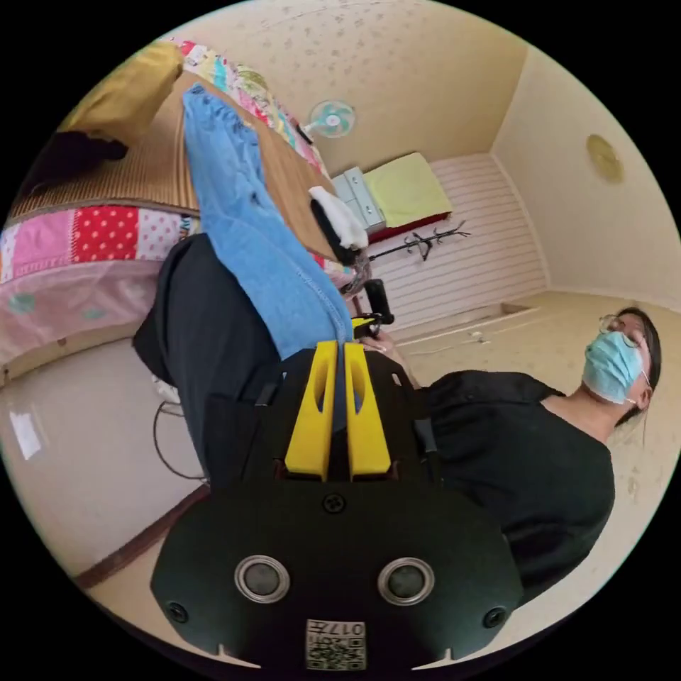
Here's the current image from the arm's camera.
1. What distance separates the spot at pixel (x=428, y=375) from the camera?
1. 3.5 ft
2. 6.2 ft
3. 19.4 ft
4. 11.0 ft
1. 3.5 ft
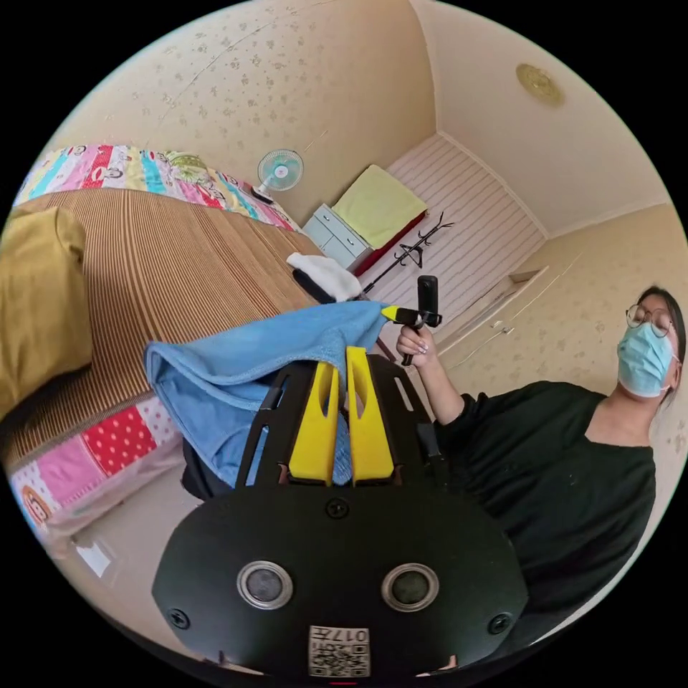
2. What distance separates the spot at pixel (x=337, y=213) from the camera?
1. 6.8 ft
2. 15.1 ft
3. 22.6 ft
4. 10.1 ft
1. 6.8 ft
